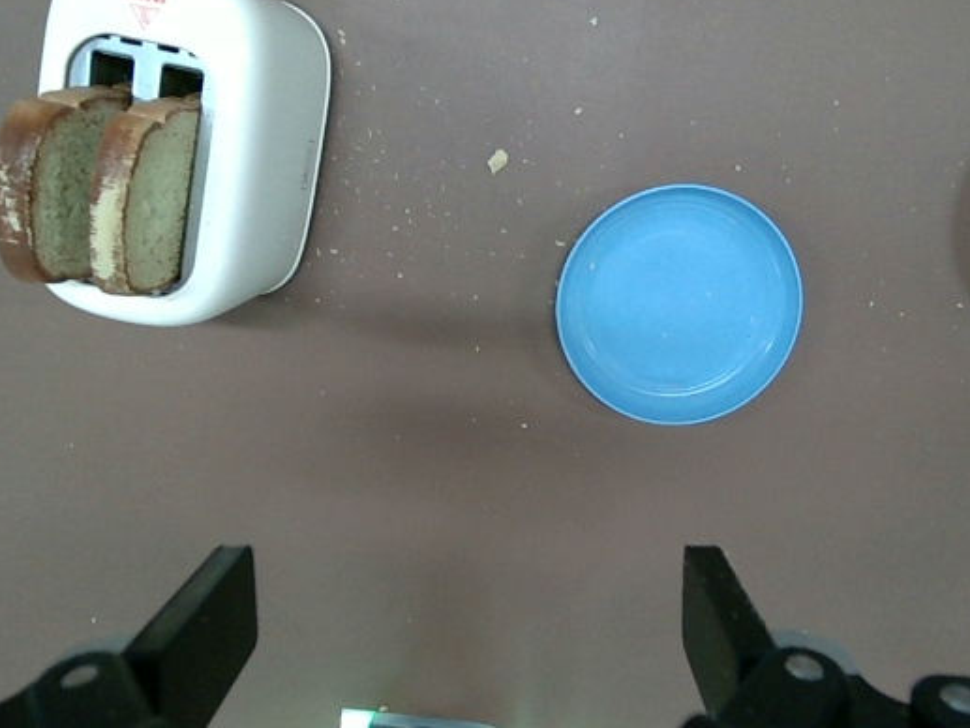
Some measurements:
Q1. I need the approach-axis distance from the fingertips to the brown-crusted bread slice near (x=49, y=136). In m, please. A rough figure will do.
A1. Around 0.21 meters.

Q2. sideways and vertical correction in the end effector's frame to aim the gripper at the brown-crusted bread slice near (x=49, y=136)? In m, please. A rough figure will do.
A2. 0.23 meters left, 0.12 meters up.

